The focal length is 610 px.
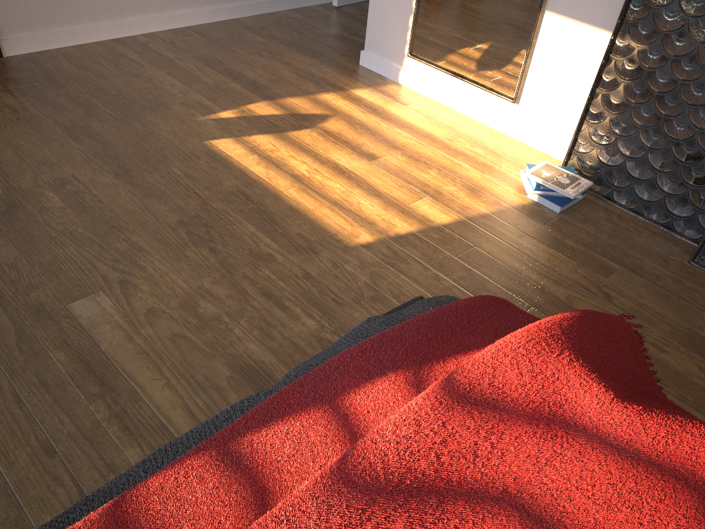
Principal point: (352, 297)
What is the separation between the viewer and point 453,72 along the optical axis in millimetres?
3011

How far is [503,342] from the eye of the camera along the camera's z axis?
94cm

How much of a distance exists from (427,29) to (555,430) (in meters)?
2.65

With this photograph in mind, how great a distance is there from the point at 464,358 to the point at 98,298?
1230 millimetres

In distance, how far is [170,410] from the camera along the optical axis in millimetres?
1529

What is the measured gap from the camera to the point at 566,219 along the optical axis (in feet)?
7.88

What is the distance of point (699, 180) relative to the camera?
7.43 feet

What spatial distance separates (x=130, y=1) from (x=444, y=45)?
1.77 m

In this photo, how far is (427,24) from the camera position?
3.01 meters

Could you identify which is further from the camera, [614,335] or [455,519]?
[614,335]

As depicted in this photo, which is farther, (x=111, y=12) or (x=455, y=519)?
(x=111, y=12)

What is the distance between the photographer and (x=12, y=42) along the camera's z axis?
306 centimetres

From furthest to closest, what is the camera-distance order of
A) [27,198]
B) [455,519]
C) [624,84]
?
[624,84], [27,198], [455,519]

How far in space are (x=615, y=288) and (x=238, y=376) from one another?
1.31 m

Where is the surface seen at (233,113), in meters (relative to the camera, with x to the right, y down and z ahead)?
(-0.56, -0.86, 2.83)

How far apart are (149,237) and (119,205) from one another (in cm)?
23

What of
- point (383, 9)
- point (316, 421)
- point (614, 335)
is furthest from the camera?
point (383, 9)

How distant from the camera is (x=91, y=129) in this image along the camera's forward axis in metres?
2.58

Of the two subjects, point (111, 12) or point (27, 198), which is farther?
point (111, 12)

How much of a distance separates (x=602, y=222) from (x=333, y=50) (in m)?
1.98

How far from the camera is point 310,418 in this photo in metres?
0.91

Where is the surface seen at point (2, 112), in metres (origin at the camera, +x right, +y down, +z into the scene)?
(-1.51, -0.80, 2.63)

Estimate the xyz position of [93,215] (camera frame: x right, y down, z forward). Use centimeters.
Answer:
(-90, -29, 212)
